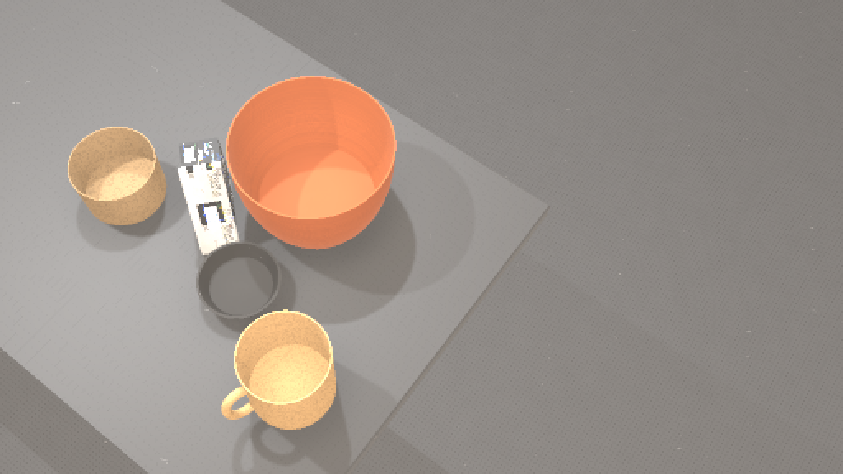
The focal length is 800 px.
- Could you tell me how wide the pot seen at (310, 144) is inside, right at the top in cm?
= 18.8
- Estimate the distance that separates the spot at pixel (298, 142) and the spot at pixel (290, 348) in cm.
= 27.4
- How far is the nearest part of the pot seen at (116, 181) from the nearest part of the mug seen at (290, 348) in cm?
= 23.7
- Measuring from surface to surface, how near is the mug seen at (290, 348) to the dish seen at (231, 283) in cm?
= 3.8
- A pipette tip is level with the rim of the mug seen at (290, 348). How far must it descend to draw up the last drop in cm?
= 10.0
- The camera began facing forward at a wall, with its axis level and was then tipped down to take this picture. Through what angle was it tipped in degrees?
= 63
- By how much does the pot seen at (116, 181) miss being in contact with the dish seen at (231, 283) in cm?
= 10.5
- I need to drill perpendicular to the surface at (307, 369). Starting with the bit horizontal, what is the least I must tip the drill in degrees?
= 90
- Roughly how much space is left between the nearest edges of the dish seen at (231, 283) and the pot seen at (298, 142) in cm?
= 1.8
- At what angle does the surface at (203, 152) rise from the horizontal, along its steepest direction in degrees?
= 0
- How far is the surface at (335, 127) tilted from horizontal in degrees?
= 74
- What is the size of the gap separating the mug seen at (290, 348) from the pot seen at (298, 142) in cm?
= 10.0
